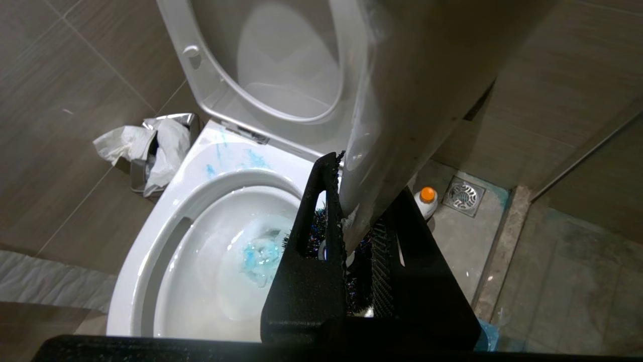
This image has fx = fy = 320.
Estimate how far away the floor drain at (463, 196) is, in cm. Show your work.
Real span ≈ 9.9 cm
Endpoints: (447, 189), (479, 203)
Apparent span = √((479 − 447)² + (203 − 189)²) = 35 px
Depth = focal length × real span ÷ apparent span = 320 × 9.9 ÷ 35 = 90.5 cm
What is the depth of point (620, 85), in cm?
56.2
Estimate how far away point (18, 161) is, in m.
0.667
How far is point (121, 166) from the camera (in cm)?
88.2
